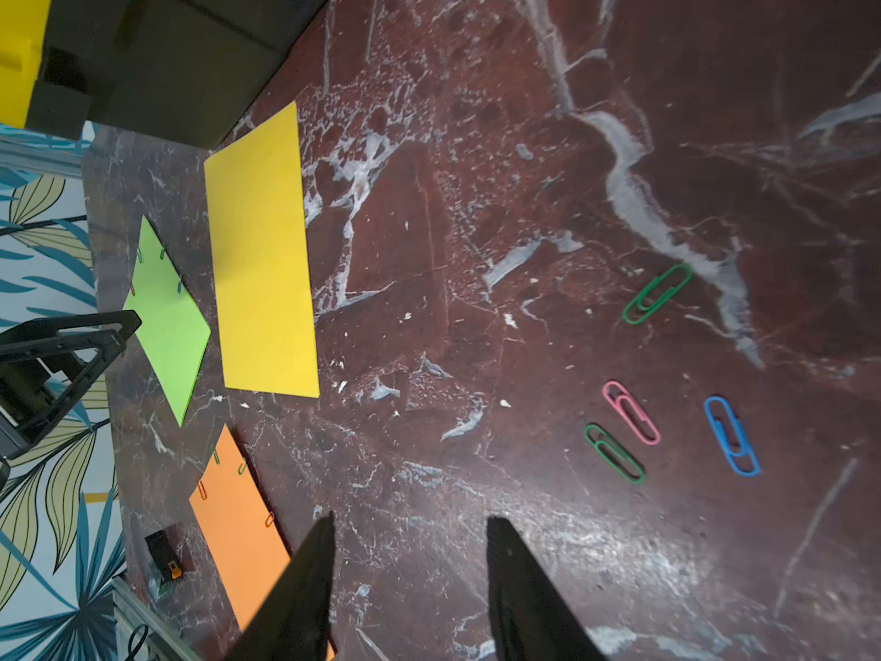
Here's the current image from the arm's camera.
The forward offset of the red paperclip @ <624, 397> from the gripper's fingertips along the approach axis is 3 inches.
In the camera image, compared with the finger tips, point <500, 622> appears lower.
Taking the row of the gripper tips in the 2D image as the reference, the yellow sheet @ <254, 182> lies above it.
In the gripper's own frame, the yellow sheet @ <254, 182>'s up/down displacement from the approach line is 2 inches up.
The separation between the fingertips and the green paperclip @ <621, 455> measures 4 inches.
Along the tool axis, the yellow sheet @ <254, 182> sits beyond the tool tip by 11 inches.
